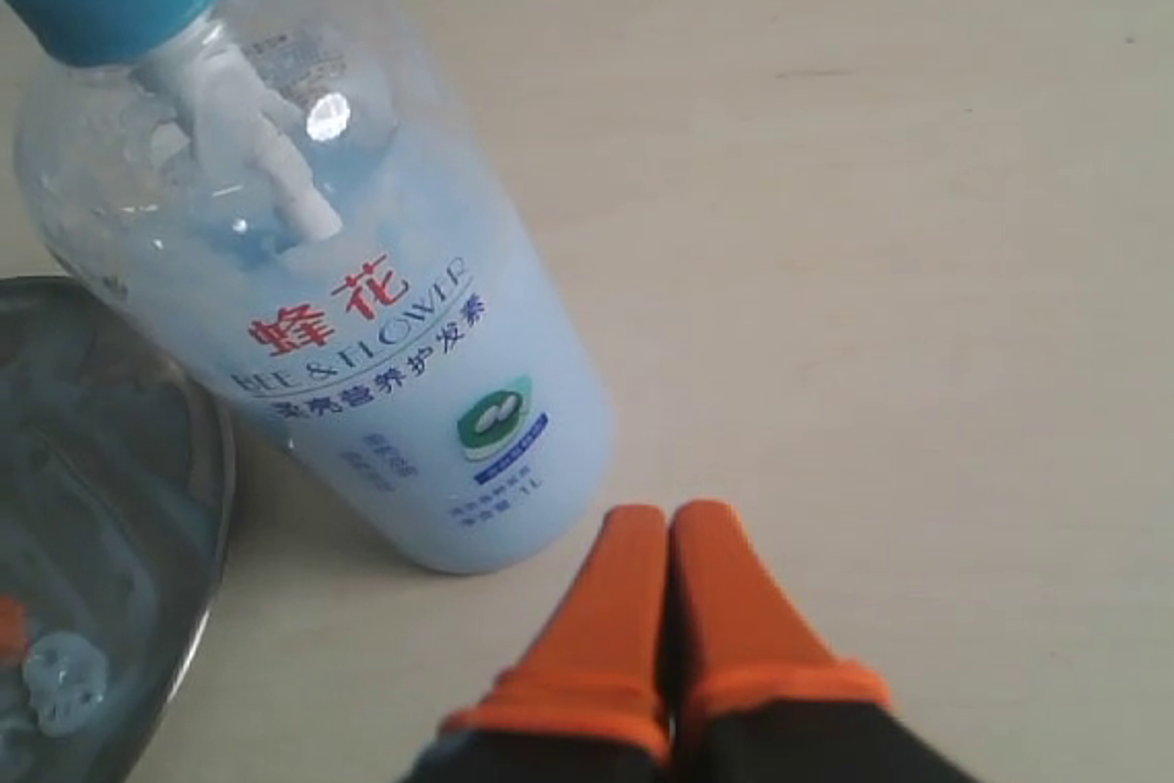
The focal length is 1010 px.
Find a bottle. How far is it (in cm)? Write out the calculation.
Location: (353, 320)
Opposite edges: (156, 343), (413, 35)
Span in the image = sqrt((413 - 156)^2 + (343 - 35)^2) = 401 px
Real span: about 8.3 cm
Depth = focal length * real span / span in the image = 1010 * 8.3 / 401 = 20.9 cm
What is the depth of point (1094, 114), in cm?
37.1
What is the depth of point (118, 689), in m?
0.324
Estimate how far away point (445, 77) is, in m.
0.461
